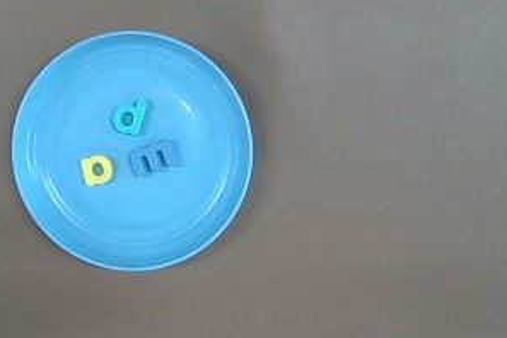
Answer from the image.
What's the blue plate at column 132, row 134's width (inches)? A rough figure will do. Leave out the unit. 8
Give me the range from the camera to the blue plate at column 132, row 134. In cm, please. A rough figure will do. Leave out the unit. 56
